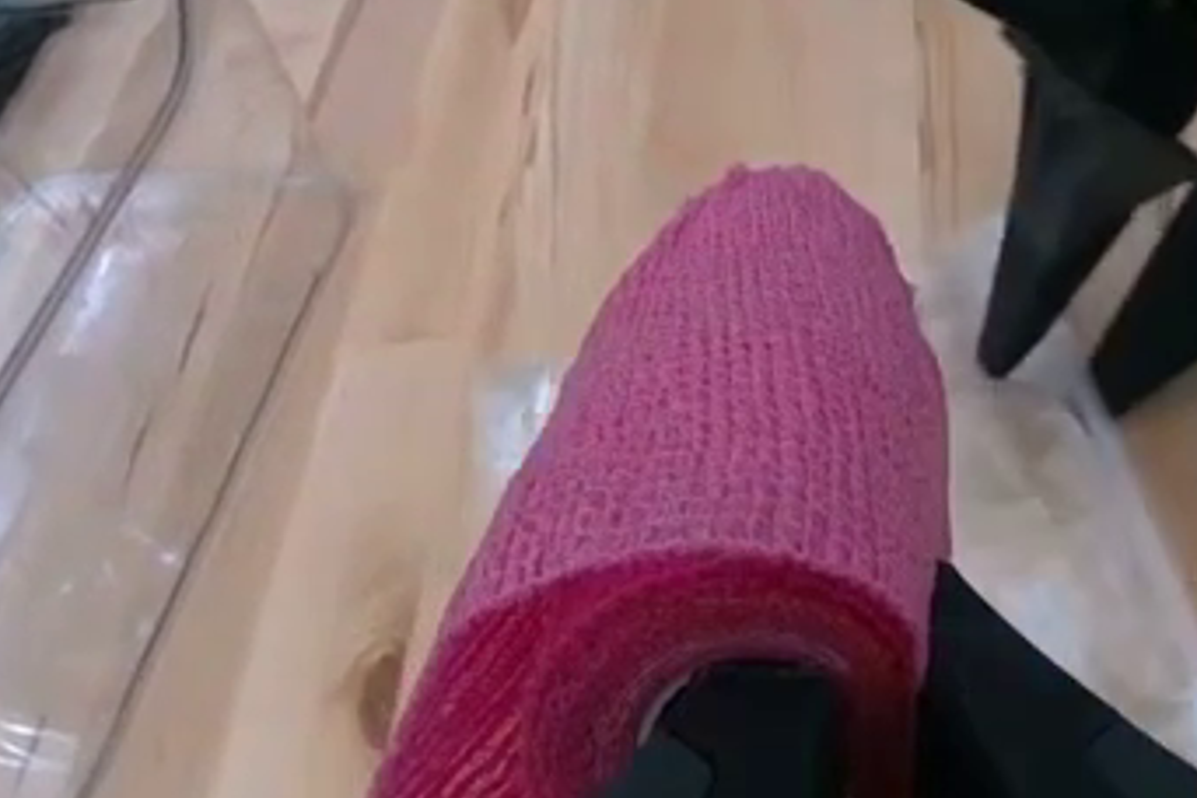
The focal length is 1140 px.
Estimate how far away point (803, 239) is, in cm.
12.2
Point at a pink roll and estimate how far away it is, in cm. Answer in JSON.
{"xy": [719, 530], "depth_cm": 8.3}
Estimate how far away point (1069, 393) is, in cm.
29.2
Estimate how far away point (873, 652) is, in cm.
8.4
